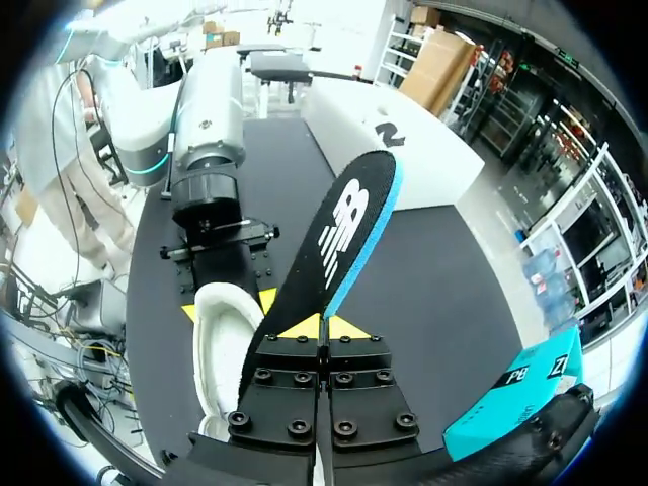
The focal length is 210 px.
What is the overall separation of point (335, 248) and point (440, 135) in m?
0.521

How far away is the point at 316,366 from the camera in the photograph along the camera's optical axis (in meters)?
0.075

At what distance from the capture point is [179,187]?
15.1 centimetres

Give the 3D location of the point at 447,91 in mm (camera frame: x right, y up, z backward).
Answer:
(1749, 2123, -2181)

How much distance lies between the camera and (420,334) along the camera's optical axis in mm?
278

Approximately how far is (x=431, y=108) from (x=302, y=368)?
3550 mm

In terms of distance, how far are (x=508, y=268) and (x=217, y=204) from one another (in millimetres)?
2388

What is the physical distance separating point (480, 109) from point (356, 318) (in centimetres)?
380.4

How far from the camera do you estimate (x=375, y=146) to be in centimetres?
28.0

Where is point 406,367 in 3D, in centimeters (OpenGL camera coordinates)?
(11.3, -18.0, -24.7)

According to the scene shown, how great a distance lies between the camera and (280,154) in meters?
0.450

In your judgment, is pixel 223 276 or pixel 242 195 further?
pixel 242 195

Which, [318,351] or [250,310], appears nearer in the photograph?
[318,351]

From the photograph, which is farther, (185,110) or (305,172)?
(305,172)

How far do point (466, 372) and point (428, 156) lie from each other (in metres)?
0.491

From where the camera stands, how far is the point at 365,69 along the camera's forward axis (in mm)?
3677

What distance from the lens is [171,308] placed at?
0.744ft

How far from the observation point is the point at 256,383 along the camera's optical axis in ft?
0.207

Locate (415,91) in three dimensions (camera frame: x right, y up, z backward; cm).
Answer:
(138.3, 226.6, -251.9)

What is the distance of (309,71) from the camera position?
106.9cm

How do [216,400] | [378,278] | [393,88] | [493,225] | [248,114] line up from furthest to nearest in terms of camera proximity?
[393,88] → [248,114] → [493,225] → [378,278] → [216,400]

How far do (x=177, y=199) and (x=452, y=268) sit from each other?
1.436ft

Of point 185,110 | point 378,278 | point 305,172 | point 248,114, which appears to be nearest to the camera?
point 185,110
